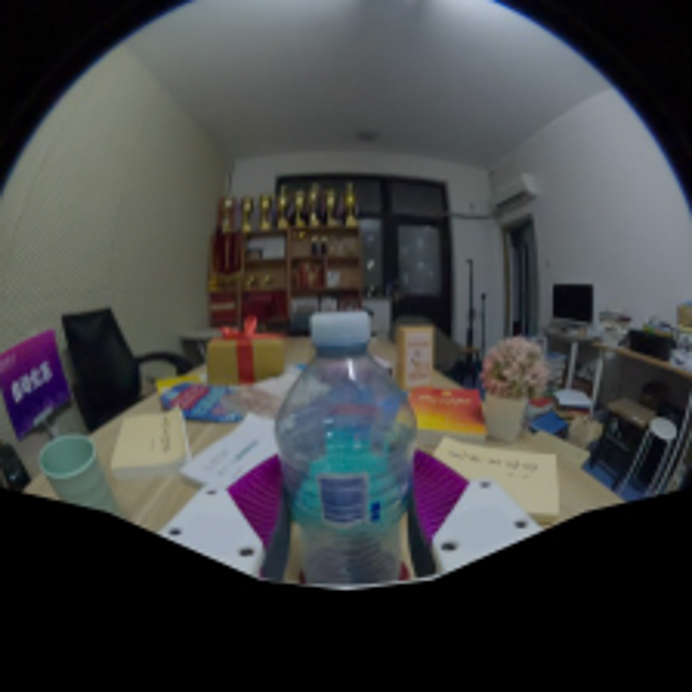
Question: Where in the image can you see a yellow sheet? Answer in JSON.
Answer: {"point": [502, 471]}

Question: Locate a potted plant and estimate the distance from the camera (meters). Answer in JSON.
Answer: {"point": [511, 378], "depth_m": 0.33}

